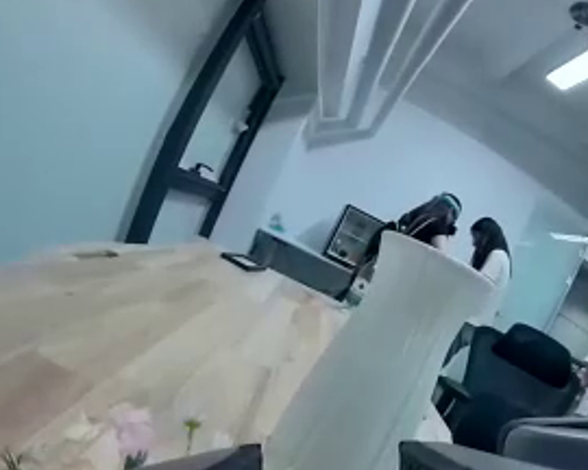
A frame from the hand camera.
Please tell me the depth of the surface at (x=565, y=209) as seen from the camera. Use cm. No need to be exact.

about 317 cm

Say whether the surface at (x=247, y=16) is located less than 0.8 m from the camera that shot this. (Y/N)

N

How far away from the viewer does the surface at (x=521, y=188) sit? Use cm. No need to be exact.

about 319 cm

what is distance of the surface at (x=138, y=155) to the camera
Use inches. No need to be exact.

about 50 in

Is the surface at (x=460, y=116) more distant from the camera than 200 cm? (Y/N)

Y

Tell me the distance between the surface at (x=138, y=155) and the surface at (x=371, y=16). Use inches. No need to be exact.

about 55 in

